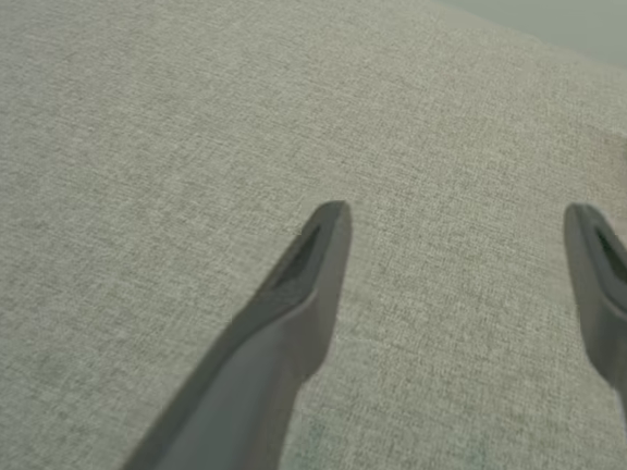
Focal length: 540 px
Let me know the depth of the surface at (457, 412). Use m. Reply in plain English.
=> The distance between the lens and the surface at (457, 412) is 0.157 m.
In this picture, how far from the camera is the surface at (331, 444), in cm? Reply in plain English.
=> From the lens, the surface at (331, 444) is about 15.3 cm away.
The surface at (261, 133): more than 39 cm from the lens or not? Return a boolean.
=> false
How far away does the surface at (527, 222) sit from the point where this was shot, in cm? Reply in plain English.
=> The surface at (527, 222) sits 20.7 cm from the camera.
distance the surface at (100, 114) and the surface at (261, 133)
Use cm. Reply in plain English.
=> The surface at (261, 133) lies at a distance from the surface at (100, 114) of about 6.4 cm.
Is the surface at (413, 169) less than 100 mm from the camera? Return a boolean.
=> false
